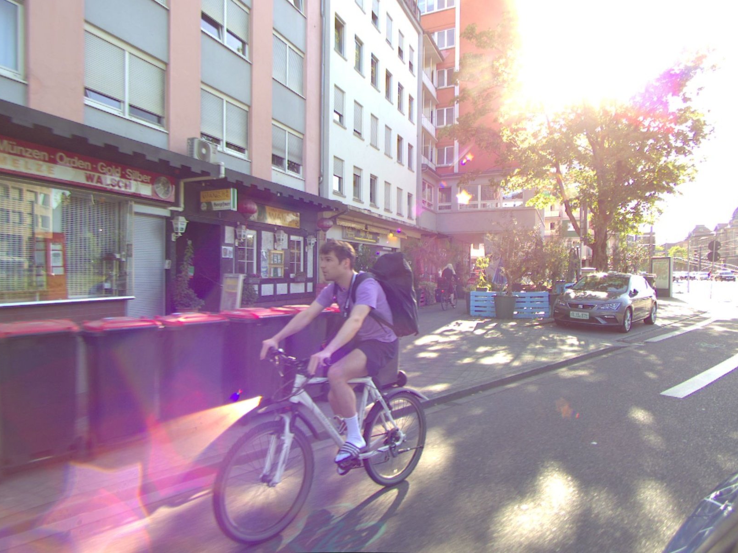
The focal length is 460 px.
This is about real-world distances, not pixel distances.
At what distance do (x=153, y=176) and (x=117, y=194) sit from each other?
1023 millimetres

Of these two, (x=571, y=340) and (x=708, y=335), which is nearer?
(x=571, y=340)

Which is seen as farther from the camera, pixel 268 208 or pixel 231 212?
pixel 268 208

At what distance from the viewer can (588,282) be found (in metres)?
14.0

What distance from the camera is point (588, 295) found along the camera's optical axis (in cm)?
1191

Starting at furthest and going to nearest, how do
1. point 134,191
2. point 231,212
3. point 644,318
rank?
point 644,318, point 231,212, point 134,191

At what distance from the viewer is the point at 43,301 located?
8280 millimetres

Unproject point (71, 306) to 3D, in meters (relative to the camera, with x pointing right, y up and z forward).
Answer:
(-5.95, -0.58, 8.93)

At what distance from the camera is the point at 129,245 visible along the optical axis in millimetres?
10100

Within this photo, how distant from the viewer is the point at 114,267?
10.1 meters

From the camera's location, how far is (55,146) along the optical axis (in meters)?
8.54

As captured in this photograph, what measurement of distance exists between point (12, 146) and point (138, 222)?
9.96 feet

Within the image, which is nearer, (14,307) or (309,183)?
(14,307)

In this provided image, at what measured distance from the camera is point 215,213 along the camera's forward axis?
12.6 meters

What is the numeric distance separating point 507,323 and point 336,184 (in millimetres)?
10874

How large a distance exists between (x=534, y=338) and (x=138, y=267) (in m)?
9.00

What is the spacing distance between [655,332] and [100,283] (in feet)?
42.8

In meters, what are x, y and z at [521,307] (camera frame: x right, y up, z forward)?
(5.58, -1.09, 17.08)

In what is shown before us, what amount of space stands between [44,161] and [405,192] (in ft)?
69.5

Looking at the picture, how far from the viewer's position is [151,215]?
1078 cm

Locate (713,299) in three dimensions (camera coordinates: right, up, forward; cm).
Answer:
(1757, -112, 2410)

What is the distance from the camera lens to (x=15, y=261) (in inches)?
326

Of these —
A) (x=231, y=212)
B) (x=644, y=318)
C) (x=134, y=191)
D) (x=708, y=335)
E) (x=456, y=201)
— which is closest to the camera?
(x=134, y=191)
